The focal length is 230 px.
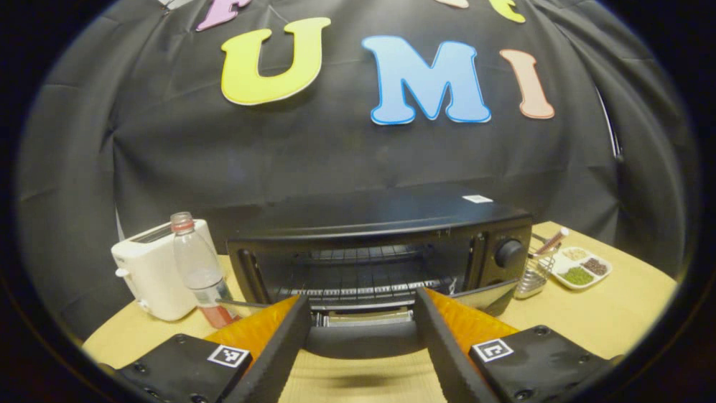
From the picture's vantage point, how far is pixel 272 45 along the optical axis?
0.51 metres

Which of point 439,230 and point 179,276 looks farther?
point 179,276

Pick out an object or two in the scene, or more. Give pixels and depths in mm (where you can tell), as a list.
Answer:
- white toaster (150, 276)
- wire basket (533, 276)
- wooden table (612, 312)
- electric oven (375, 246): 223 mm
- clear bottle (200, 269)
- wire rack (360, 276)

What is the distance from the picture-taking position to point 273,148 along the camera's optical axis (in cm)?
55.0

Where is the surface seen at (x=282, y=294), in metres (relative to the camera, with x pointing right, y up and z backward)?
(-0.116, -0.164, -0.316)

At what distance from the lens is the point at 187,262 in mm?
225

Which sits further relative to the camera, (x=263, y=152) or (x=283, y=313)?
(x=263, y=152)

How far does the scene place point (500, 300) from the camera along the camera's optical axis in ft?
0.76

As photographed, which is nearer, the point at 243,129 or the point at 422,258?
the point at 422,258

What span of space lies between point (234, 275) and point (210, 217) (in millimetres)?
219

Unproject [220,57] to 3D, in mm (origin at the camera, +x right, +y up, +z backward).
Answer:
(-437, 519, -494)

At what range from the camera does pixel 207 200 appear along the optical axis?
561 millimetres

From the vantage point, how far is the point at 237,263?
23.3 cm

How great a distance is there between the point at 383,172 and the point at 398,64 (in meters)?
0.36

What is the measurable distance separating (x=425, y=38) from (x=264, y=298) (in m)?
0.83

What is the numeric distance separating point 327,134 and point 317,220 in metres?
0.36

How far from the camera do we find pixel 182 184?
0.54 m

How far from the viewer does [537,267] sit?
0.929 feet
